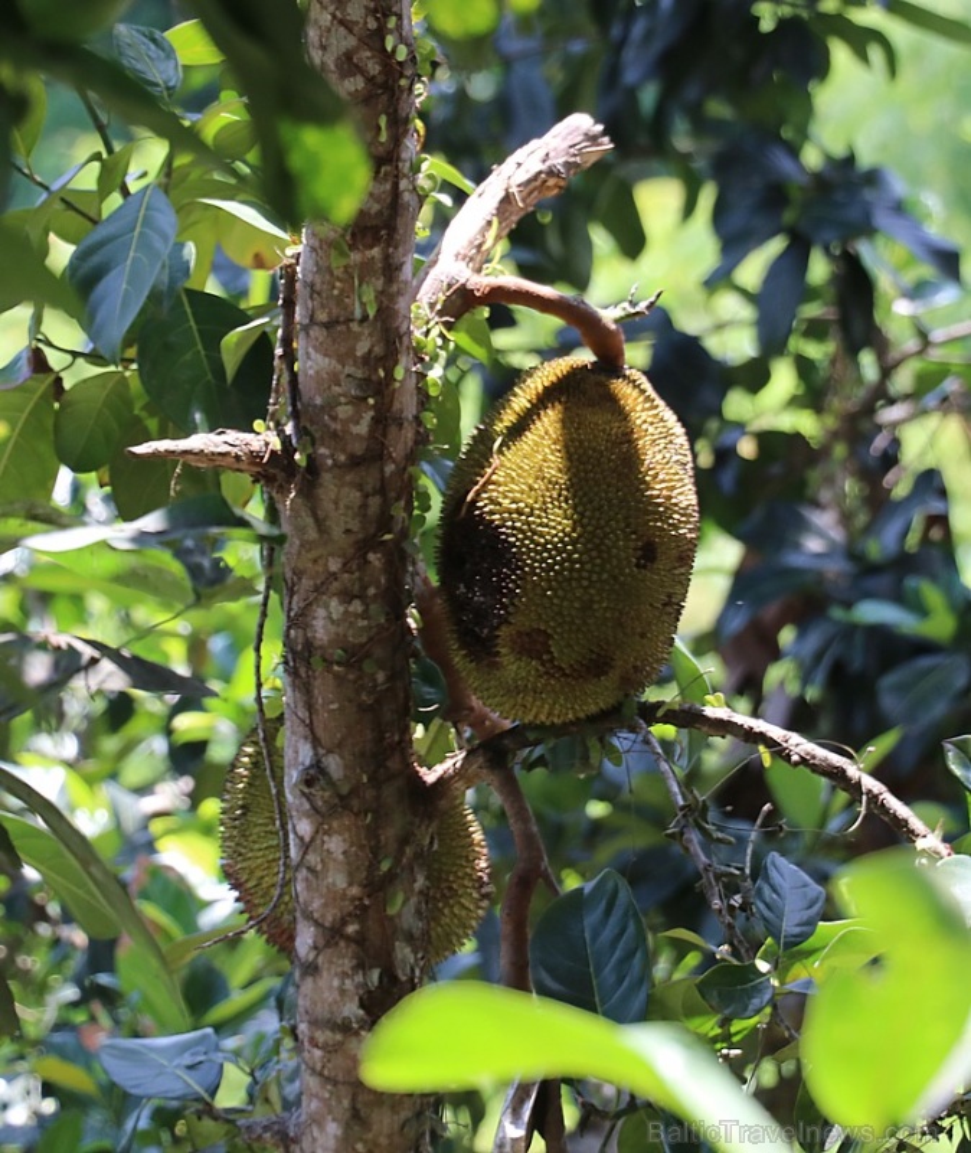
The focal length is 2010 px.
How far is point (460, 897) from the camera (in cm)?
205.0
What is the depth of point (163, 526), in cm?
160.2
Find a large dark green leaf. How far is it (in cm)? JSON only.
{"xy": [123, 265], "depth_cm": 190.5}
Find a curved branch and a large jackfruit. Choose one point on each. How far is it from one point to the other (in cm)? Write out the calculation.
Curved branch: pixel (748, 735), depth ≈ 193.6 cm
Large jackfruit: pixel (568, 542), depth ≈ 195.8 cm
Offset across the image ≈ 25.3 cm
Depth offset = 195.8 − 193.6 = 2.2 cm
Straight-line distance = √(offset across the image² + depth offset²) = √(25.3² + 2.2²) = 25.4 cm
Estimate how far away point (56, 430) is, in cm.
214.8
